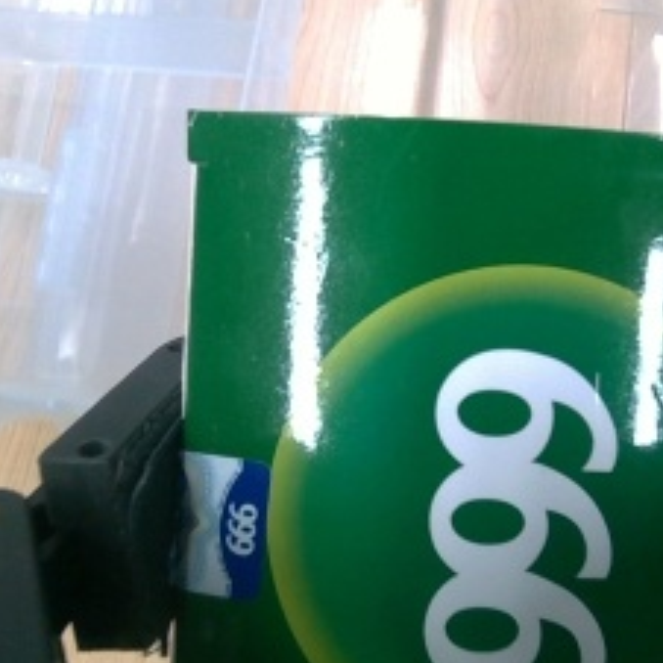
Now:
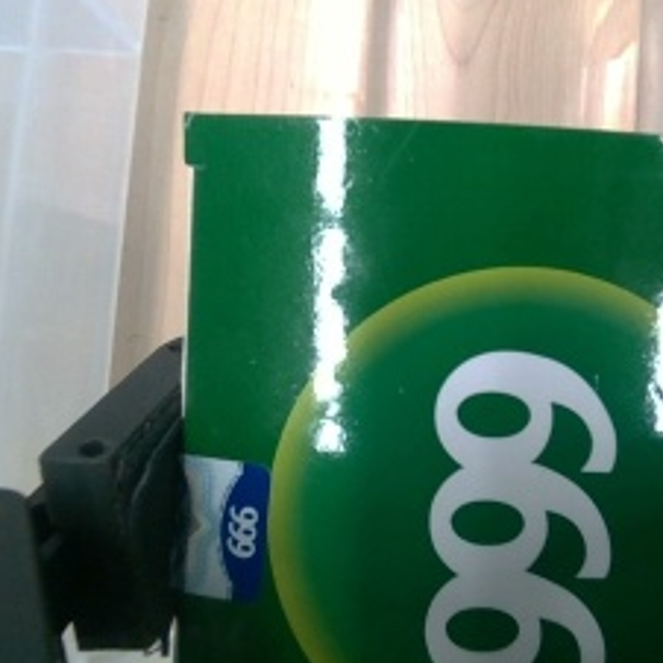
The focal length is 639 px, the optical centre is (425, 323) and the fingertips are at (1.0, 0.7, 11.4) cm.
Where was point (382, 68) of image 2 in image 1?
[430, 102]
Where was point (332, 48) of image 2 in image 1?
[393, 86]
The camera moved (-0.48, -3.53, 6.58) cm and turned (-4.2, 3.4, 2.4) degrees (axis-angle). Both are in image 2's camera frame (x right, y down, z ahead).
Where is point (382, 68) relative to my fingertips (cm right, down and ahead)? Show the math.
Same point in image 1: (430, 102)
Lens distortion: small
With the camera's turn undone = (430, 102) rotated by (4.2, -3.4, -2.4) degrees = (381, 48)
Parallax in y = 48 - 68 = -20 px
Pixels from centre = 48 - 323 = -275 px
Depth = (focal length · move down - pixels from centre · move ahead) / parallax = (639 · (-3.53) - (-275) · 6.58) / (-20) = (-2255.67 - (-1809.5)) / (-20) = -446.17 / (-20) = 22.3 cm
Right of the camera = (x - centre x) · depth / focal length = (382 - 425) · 22.3 / 639 = -1.5 cm
Down from the camera = (y - centre y) · depth / focal length = (68 - 323) · 22.3 / 639 = -8.9 cm
Offset = (right, down, depth) - fingertips = (-1.5, -8.9, 22.3) - (1.0, 0.7, 11.4) = (-2.5, -9.6, 10.9) cm
Between the fingers? no
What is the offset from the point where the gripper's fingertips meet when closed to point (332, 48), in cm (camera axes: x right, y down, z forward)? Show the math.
Same point in image 1: (393, 86)
Lens distortion: small
With the camera's turn undone = (393, 86) rotated by (4.2, -3.4, -2.4) degrees = (342, 32)
Parallax in y = 32 - 48 = -16 px
Pixels from centre = 32 - 323 = -291 px
Depth = (focal length · move down - pixels from centre · move ahead) / parallax = (639 · (-3.53) - (-291) · 6.58) / (-16) = (-2255.67 - (-1914.78)) / (-16) = -340.89 / (-16) = 21.3 cm
Right of the camera = (x - centre x) · depth / focal length = (332 - 425) · 21.3 / 639 = -3.1 cm
Down from the camera = (y - centre y) · depth / focal length = (48 - 323) · 21.3 / 639 = -9.2 cm
Offset = (right, down, depth) - fingertips = (-3.1, -9.2, 21.3) - (1.0, 0.7, 11.4) = (-4.1, -9.9, 9.9) cm
Between the fingers? no
